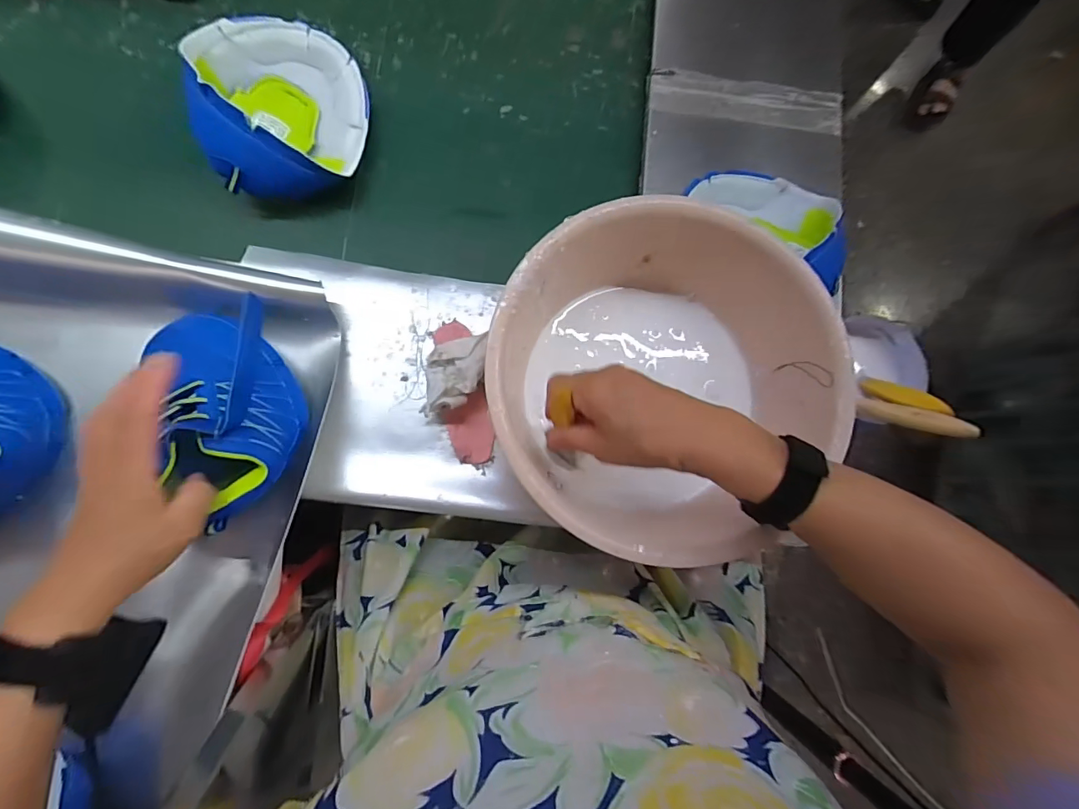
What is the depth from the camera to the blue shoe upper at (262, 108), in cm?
51.2
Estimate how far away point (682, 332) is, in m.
0.39
